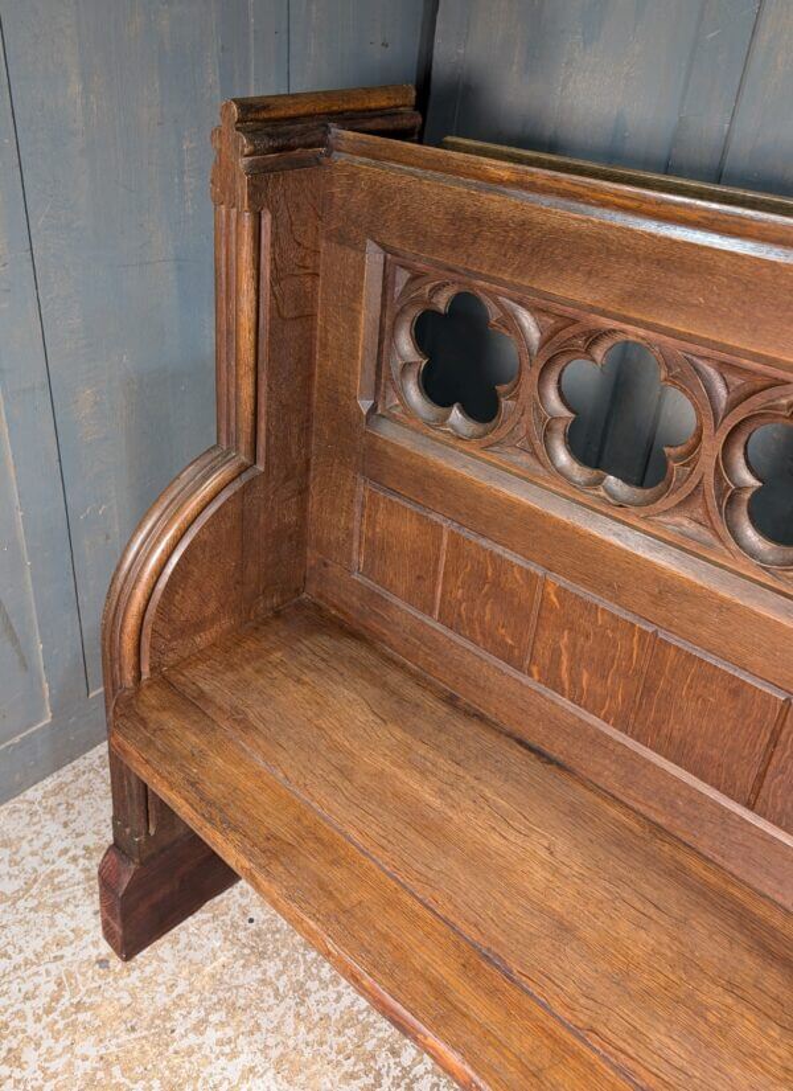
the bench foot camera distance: 5.6 feet
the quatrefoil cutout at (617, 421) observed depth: 5.3 feet
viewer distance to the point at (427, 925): 4.3 feet
